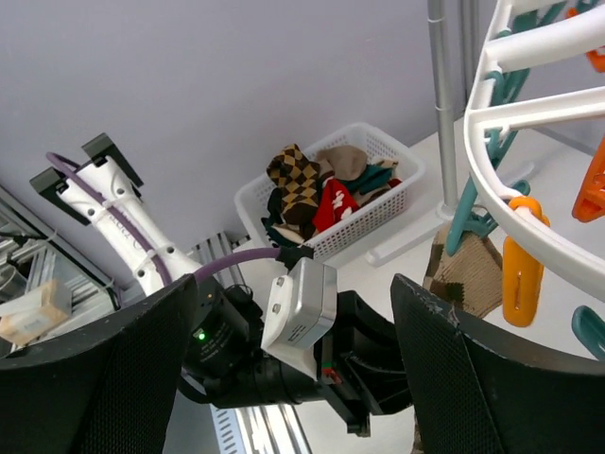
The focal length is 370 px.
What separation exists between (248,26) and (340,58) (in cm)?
20.7

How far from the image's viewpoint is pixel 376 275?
0.683 metres

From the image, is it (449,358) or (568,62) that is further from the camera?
(568,62)

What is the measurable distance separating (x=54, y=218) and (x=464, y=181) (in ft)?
2.764

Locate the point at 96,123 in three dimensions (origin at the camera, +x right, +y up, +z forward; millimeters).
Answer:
(-377, 196, 673)

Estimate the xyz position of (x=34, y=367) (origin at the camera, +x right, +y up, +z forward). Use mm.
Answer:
(-44, -23, 60)

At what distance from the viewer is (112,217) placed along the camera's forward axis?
37.6 centimetres

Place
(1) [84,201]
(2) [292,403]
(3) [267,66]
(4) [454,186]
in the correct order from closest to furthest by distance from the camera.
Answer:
(2) [292,403] → (1) [84,201] → (4) [454,186] → (3) [267,66]

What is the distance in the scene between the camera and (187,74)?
68.2cm

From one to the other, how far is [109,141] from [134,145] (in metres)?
0.336

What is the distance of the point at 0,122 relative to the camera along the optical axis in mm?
616

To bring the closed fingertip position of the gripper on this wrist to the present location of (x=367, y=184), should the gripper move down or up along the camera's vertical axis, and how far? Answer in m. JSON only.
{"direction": "up", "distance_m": 0.109}

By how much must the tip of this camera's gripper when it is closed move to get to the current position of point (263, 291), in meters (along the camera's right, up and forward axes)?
(-0.076, -0.104, 0.603)

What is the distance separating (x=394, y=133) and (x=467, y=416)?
3.043ft

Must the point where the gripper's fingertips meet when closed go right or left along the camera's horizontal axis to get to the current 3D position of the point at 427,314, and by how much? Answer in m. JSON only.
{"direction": "right", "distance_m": 0.041}

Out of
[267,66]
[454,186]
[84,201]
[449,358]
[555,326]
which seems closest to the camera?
[449,358]

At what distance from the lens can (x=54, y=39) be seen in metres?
0.579

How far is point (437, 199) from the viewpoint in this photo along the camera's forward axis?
2.483ft

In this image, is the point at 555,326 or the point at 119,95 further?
the point at 119,95

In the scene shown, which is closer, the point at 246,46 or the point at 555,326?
the point at 555,326

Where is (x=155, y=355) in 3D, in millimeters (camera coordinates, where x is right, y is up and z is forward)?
(-43, -36, 107)

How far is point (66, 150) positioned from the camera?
2.229 ft

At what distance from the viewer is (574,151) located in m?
0.716

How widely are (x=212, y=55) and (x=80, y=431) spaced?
718mm

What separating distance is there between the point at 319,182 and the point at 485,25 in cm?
50.8

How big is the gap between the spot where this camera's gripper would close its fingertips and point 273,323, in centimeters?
7.5

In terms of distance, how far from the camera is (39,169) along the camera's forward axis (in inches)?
26.85
